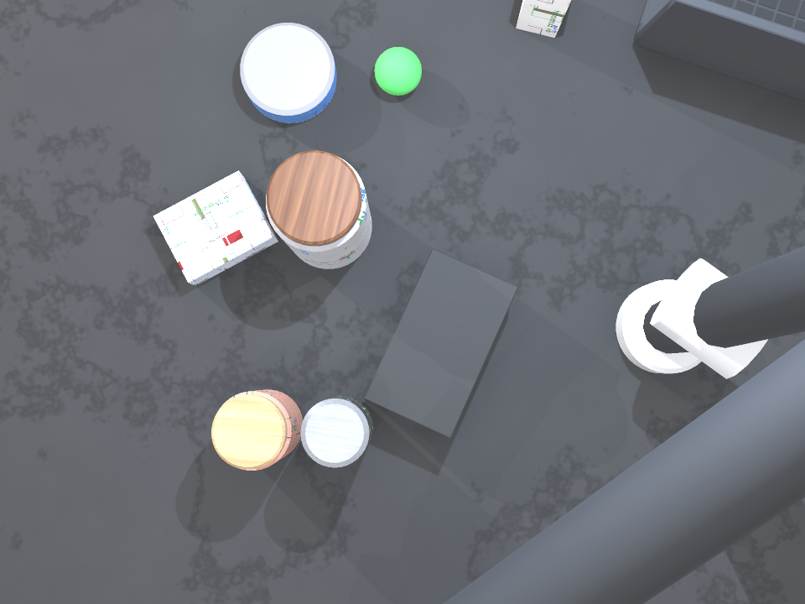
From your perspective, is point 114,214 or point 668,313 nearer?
point 668,313

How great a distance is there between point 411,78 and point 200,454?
0.386 meters

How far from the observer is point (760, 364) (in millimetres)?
892

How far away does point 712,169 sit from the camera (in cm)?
90.5

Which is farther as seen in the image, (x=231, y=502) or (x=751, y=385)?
(x=231, y=502)

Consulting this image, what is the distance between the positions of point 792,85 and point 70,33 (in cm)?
65.3

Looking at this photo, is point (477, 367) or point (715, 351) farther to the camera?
point (477, 367)

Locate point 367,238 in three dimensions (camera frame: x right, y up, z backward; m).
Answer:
(-0.031, 0.056, -0.871)

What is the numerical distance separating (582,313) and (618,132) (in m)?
0.170

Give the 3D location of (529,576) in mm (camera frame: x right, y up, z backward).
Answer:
(54, -116, -415)

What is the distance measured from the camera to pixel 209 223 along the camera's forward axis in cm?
87.1

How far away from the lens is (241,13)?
918 millimetres

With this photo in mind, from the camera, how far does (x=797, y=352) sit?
0.374m

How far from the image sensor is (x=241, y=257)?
2.890ft

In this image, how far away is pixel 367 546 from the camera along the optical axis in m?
0.881

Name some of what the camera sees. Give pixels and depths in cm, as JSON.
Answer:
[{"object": "jar", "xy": [257, 429], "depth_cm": 77.4}, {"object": "can", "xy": [337, 430], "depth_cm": 75.6}]

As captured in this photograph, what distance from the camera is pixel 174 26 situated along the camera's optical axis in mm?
917

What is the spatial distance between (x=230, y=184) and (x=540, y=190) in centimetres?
28.1
